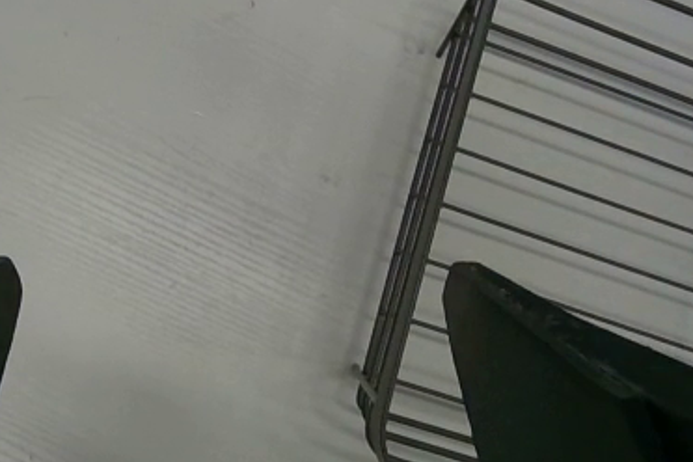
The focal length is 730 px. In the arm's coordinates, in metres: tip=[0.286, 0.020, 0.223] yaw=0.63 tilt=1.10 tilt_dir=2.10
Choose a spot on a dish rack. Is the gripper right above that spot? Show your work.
Dish rack: at (641, 149)
Where the gripper would land: (169, 316)
Offset right in the picture ≈ 0.260 m
Offset up in the picture ≈ 0.094 m
Picture right, in the arm's axes = (cos(yaw), sin(yaw)) = (cos(0.63), sin(0.63)) = (0.808, 0.589)
Picture up, in the arm's axes = (-sin(yaw), cos(yaw)) = (-0.589, 0.808)
Move = offset right * picture right + offset up * picture up = 0.260 * (0.808, 0.589) + 0.094 * (-0.589, 0.808) = (0.155, 0.229) m
Target = tip + move = (0.286, 0.020) + (0.155, 0.229) = (0.441, 0.249) m
Distance to move = sqrt(0.155^2 + 0.229^2) = 0.277 m
Lined up (within 0.02 m)? 0.277 >= 0.02, so no
